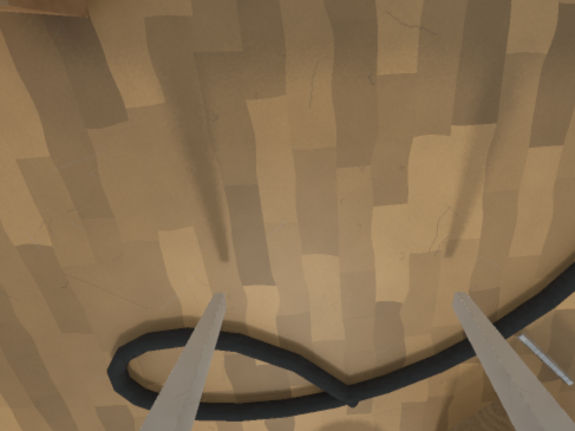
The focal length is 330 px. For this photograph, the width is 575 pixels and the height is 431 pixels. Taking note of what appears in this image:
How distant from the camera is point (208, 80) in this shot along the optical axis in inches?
3.38

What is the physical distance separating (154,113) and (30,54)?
0.03m

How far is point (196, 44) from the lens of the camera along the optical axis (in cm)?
8.2

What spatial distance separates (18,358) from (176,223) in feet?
0.29

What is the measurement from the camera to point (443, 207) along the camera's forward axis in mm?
100

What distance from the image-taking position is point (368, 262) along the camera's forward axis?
11.0 centimetres

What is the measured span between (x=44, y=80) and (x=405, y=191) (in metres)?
0.10

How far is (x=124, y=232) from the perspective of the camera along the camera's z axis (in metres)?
0.11

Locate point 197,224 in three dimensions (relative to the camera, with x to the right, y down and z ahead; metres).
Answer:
(-0.027, 0.003, 0.106)

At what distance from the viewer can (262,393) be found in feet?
0.46

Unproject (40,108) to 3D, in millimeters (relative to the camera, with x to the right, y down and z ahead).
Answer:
(-65, -29, 91)

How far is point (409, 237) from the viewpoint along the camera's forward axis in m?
0.10

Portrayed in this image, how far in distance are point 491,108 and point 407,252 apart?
5.0 cm

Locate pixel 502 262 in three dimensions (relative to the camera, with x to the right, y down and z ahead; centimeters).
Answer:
(7.3, 1.6, 10.8)

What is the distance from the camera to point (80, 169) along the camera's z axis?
99 mm

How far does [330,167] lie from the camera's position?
9.5 cm
